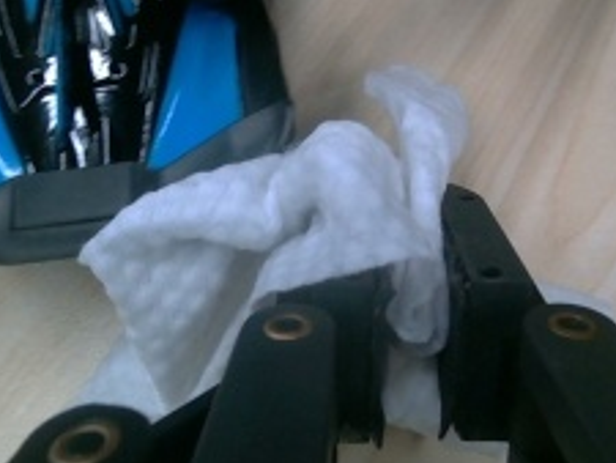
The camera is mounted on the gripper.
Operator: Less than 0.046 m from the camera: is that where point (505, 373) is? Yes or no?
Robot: No.
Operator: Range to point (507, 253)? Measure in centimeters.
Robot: Roughly 7.6 cm.
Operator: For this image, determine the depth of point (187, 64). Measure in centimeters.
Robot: Roughly 9.7 cm.
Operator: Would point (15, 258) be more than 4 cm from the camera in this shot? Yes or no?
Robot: Yes.
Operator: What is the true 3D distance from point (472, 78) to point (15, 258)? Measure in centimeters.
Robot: Roughly 9.4 cm.
